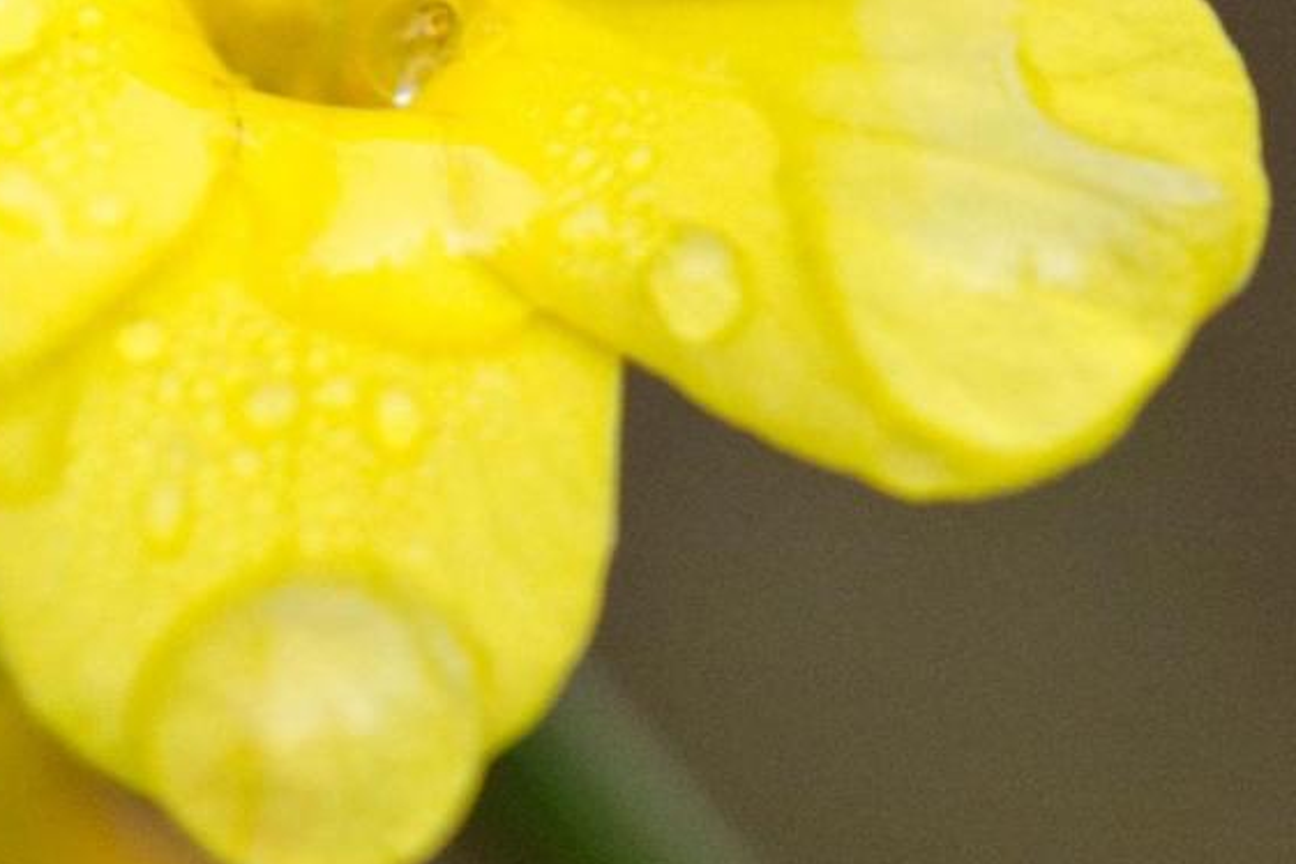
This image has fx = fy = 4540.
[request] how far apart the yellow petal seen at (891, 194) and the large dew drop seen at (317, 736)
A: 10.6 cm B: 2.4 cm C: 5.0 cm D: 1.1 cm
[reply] D
